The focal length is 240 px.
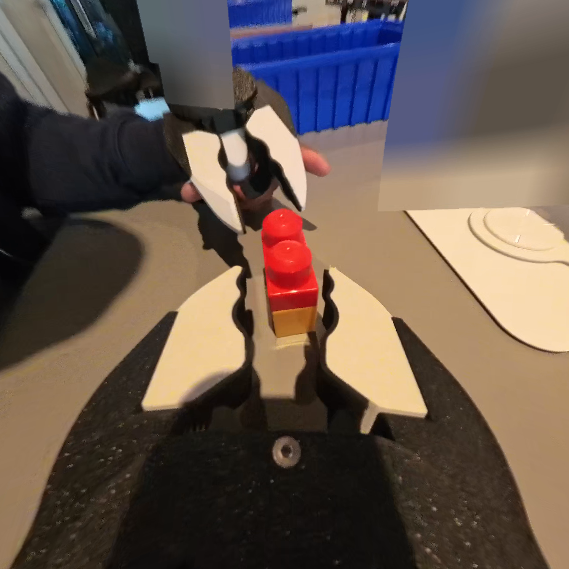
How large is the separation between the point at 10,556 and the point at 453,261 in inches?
13.83

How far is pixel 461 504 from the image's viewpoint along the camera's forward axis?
4.4cm

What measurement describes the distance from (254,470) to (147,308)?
0.666 feet

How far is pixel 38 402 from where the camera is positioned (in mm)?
168

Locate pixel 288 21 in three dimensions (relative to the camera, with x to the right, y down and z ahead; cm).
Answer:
(2.3, -154.2, 139.8)

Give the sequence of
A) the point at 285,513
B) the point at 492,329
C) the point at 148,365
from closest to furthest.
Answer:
the point at 285,513, the point at 148,365, the point at 492,329

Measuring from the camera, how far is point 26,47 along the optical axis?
2.207 meters

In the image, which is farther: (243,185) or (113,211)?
(113,211)

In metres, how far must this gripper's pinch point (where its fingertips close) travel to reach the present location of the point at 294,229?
0.029

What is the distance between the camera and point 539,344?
6.68 inches

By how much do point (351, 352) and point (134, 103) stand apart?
588mm

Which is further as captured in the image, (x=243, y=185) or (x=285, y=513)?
(x=243, y=185)

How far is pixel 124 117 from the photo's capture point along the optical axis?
10.87 inches

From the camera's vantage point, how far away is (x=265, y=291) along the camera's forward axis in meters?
0.217

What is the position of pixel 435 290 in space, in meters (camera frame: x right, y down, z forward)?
(0.131, 0.006, 0.206)

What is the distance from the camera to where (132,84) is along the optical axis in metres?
0.396

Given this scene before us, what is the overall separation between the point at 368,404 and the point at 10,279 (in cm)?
34.1

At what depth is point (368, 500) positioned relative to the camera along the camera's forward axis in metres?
0.044

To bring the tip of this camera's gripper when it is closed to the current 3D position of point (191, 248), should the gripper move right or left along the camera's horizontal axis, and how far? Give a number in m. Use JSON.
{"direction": "left", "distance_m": 0.101}

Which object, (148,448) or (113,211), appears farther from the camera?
(113,211)

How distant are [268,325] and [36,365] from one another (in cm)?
18.2

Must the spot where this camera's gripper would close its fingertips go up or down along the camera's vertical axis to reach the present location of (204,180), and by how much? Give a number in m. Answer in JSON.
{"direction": "up", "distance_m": 0.066}

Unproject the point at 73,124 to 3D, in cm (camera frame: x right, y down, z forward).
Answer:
(-24.4, -18.4, 27.6)

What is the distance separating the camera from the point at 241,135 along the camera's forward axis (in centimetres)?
20.8

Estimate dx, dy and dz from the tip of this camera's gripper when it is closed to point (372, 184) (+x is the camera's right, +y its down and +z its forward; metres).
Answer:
(0.115, -0.123, 0.168)

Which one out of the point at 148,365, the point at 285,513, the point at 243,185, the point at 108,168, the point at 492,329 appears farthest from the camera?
the point at 108,168

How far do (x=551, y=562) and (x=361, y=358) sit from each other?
150 millimetres
